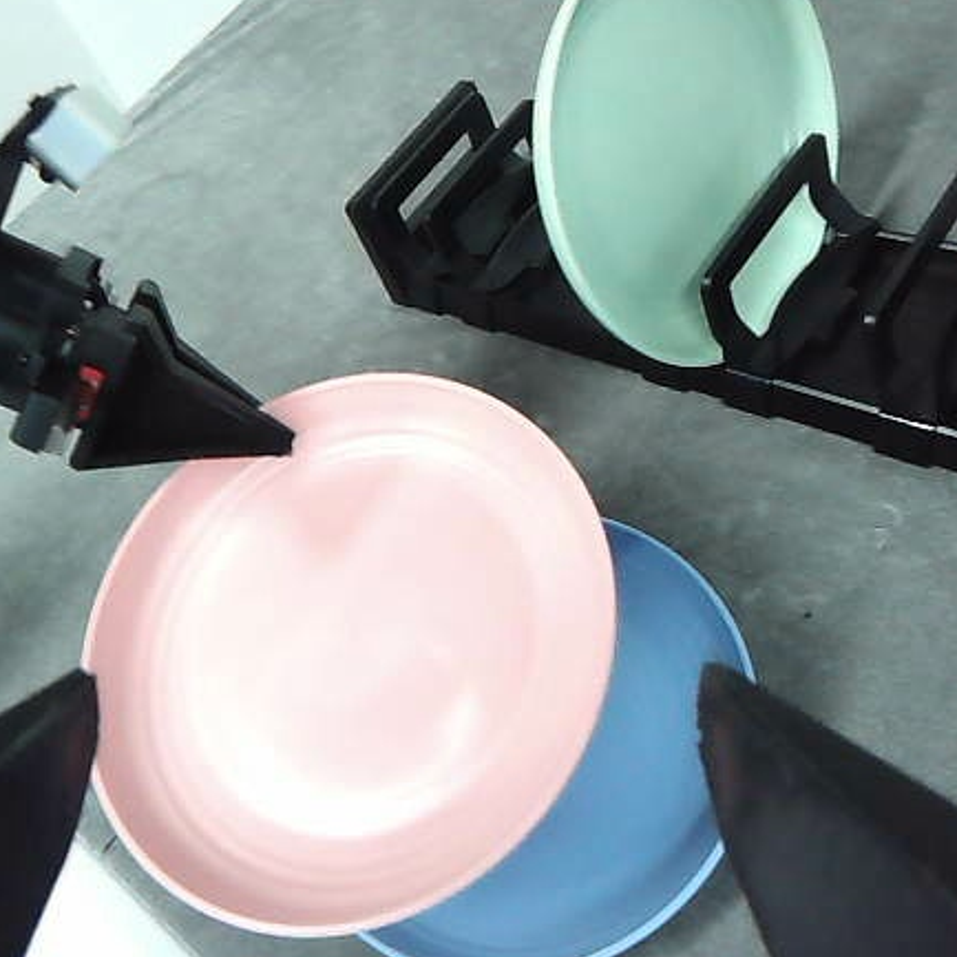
The horizontal direction the pink plate at (348, 639) must move in the image to reach the green plate at (686, 71) is right.
The green plate at (686, 71) sits, compared with the black rack at (927, 348), to the left in the photo.
With respect to the blue plate at (624, 852), the pink plate at (348, 639) is positioned to the left in the frame.
